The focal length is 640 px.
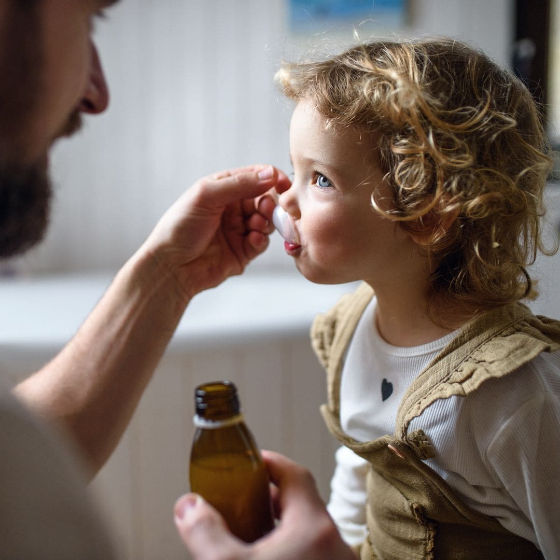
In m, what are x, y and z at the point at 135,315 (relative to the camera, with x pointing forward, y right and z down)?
(0.73, -0.16, 0.04)

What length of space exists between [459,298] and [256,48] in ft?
6.10

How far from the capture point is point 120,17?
7.93 feet

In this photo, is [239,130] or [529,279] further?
[239,130]

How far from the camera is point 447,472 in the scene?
58 cm

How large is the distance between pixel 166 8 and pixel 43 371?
1.97m

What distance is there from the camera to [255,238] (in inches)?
31.3

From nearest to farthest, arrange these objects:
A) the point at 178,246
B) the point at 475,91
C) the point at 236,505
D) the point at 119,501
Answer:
the point at 236,505, the point at 475,91, the point at 178,246, the point at 119,501

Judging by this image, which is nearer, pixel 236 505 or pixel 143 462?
pixel 236 505

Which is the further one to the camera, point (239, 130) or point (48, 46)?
point (239, 130)

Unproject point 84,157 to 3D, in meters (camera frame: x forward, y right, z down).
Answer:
(2.53, -0.77, -0.48)

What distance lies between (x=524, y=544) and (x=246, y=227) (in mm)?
465

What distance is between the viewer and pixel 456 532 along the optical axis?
0.60 metres

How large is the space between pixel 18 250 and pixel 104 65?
6.59ft

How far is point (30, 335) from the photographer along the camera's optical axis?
1.56 meters

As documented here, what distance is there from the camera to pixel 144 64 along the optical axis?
242 centimetres

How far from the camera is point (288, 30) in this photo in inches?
83.4

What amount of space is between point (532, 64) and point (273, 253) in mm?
1067

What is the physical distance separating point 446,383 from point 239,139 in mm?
1892

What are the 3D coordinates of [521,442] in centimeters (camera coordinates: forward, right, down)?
(54, 20, 14)

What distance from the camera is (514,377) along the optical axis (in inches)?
21.9

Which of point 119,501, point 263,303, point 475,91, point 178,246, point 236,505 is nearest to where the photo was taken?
point 236,505

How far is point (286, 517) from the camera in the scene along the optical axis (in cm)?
46
